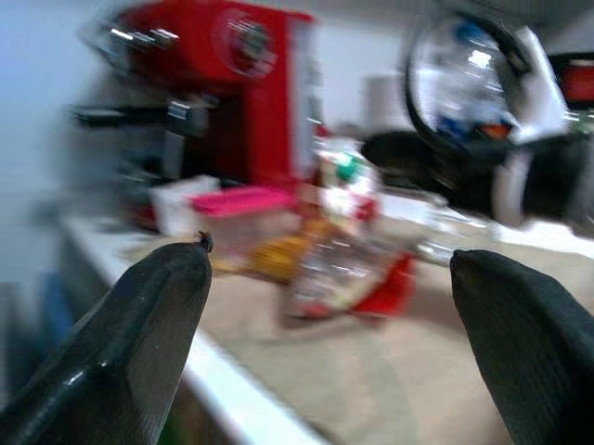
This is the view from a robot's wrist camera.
Q: Tell me the distance from the camera to pixel x=323, y=332. (Unit: cm) A rough figure will do.
A: About 25 cm.
Q: Could you check which is nearer to the camera, pixel x=372, y=34 or pixel x=179, y=354?
A: Pixel x=179, y=354.
Q: Give me the depth of pixel x=523, y=156. (Unit: cm) A rough figure will do.
A: About 21 cm.
Q: Where along the depth axis is pixel x=380, y=430, counting from the camera, in cm? A rough figure will do.
A: About 17 cm.
Q: What is the distance between the camera and pixel x=336, y=323, in cm? A rough figure will do.
A: About 26 cm.
Q: How far away does pixel x=195, y=55 sit from the point where this was shot, in cm? A rough figure will do.
A: About 42 cm.
Q: Tell me how far it is between pixel x=179, y=354 and pixel x=372, y=34. (Unit: cm) A rough figure will do.
A: About 94 cm.
